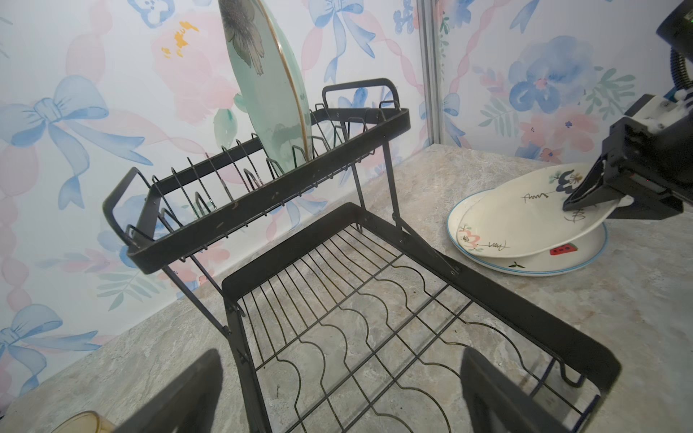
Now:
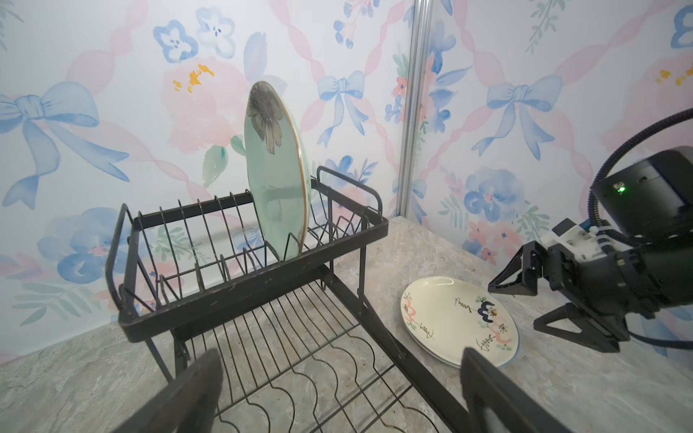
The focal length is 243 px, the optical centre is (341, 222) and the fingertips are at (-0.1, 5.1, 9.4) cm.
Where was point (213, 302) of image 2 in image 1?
[218, 224]
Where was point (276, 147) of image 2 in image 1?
[261, 60]
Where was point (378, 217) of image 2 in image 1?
[395, 111]
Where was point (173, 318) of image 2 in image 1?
[179, 245]
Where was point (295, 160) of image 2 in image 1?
[278, 60]
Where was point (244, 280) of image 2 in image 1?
[247, 196]
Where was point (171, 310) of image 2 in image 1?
[174, 234]
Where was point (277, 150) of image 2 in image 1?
[264, 64]
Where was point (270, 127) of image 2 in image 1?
[250, 40]
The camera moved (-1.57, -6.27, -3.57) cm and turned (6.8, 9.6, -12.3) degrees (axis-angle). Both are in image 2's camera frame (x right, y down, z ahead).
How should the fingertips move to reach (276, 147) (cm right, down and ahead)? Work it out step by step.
Same point in image 1: (261, 60)
Lens distortion: small
Corrected for the turn = (261, 60) rotated by (-6.8, -9.6, 12.3) degrees = (255, 74)
Disparity in y = 74 - 147 = -73 px
Pixels from centre = 74 - 222 = -148 px
Depth = (focal length × move down - pixels from centre × move ahead) / disparity = (243 × (-6.27) - (-148) × (-3.57)) / (-73) = (-1523.61 - 528.36) / (-73) = -2051.97 / (-73) = 28.1 cm
Right of the camera ≈ -7.5 cm
Down from the camera ≈ -8.1 cm
Offset = (right, down, depth) - fingertips = (-7.5, -8.1, 28.1) - (-0.1, 5.1, 9.4) = (-7.4, -13.2, 18.7) cm
If I closed now, would that point be between the fingertips? no
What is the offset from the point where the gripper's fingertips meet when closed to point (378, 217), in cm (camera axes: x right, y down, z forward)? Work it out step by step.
Same point in image 1: (395, 111)
Lens distortion: small, but non-square pixels can throw off triangulation
Depth by eye ≈ 31.0 cm
Right of the camera = (x - centre x) × depth / focal length = (378 - 341) × 31.0 / 243 = 4.7 cm
Down from the camera = (y - centre y) × depth / focal length = (217 - 222) × 31.0 / 243 = -0.6 cm
Offset = (right, down, depth) - fingertips = (4.7, -0.6, 31.0) - (-0.1, 5.1, 9.4) = (4.8, -5.7, 21.6) cm
If I closed now, would that point be between the fingertips? no
